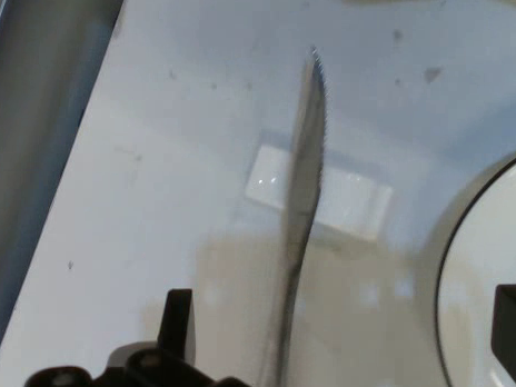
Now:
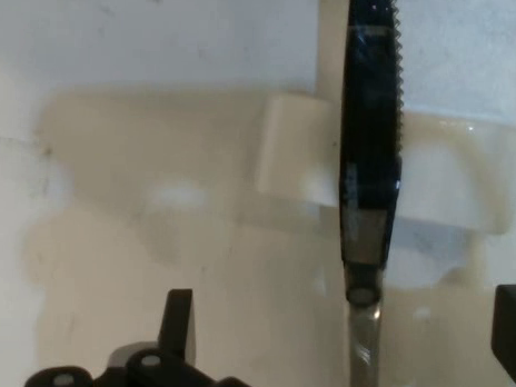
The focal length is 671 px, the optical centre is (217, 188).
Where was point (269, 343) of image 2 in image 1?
[236, 289]
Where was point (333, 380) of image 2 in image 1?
[268, 318]
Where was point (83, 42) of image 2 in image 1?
[171, 103]
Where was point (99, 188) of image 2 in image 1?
[162, 182]
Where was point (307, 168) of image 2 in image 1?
[272, 186]
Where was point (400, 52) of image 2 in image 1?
[335, 133]
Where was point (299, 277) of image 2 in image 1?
[260, 252]
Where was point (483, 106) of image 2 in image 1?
[375, 169]
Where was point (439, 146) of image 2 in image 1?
[346, 186]
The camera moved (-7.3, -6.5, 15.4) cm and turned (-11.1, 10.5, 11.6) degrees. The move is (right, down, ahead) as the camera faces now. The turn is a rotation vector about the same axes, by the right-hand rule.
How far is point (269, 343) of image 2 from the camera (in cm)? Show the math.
Same point in image 1: (236, 289)
Lens distortion: small
Without the rotation = (236, 289) rotated by (11.1, -10.5, -11.6) degrees = (120, 166)
Parallax in y = 166 - 343 = -177 px
Pixels from centre = 166 - 188 = -22 px
Depth = (focal length · move down - pixels from centre · move ahead) / parallax = (671 · (-6.5) - (-22) · 15.4) / (-177) = (-4361.5 - (-338.8)) / (-177) = -4022.7 / (-177) = 22.7 cm
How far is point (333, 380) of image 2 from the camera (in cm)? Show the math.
Same point in image 1: (268, 318)
Lens distortion: small
Without the rotation = (268, 318) rotated by (11.1, -10.5, -11.6) degrees = (157, 187)
Parallax in y = 187 - 380 = -193 px
Pixels from centre = 187 - 188 = -1 px
Depth = (focal length · move down - pixels from centre · move ahead) / parallax = (671 · (-6.5) - (-1) · 15.4) / (-193) = (-4361.5 - (-15.4)) / (-193) = -4346.1 / (-193) = 22.5 cm
